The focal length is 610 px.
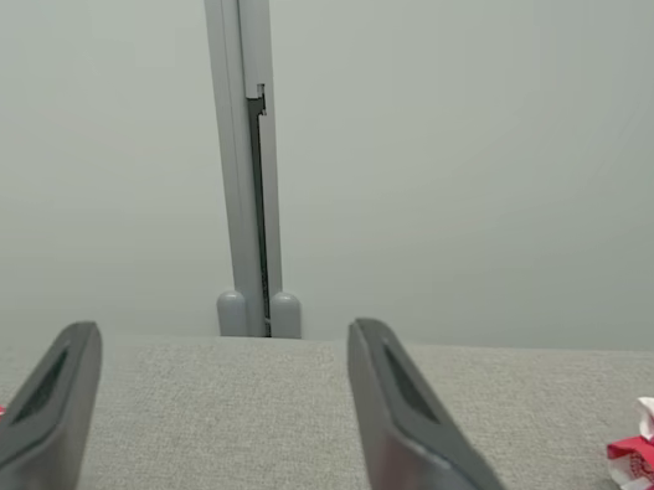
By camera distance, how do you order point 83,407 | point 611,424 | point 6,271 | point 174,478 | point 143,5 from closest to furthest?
1. point 83,407
2. point 174,478
3. point 611,424
4. point 143,5
5. point 6,271

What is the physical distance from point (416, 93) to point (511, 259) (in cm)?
21.7

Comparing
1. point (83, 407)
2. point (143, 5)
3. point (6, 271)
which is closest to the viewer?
point (83, 407)

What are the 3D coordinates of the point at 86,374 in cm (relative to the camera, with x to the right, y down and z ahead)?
(-3.6, 2.0, 8.7)

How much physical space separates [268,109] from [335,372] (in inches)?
14.51

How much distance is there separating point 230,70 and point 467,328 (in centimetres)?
40.9

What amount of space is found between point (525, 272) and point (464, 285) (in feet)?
0.216

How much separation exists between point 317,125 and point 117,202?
262mm

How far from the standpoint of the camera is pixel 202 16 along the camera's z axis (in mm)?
652

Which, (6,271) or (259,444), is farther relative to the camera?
(6,271)

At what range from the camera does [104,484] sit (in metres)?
0.294

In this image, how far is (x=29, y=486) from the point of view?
6.8cm

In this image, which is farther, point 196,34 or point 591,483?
point 196,34

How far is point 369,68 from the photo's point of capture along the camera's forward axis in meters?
0.663

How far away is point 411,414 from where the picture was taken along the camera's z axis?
0.280ft

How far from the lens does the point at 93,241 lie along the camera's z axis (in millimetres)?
756

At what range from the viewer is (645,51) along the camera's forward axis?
64.6 centimetres

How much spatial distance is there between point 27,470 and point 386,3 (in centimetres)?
63.6

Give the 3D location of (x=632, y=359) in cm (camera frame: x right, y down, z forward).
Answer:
(19.6, 7.6, 43.4)

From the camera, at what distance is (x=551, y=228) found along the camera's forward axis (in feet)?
2.352

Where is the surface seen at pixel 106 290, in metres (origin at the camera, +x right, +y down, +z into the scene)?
(-0.294, 0.061, 0.781)

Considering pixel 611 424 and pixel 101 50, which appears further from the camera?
pixel 101 50

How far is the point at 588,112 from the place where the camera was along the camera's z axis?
0.669 meters
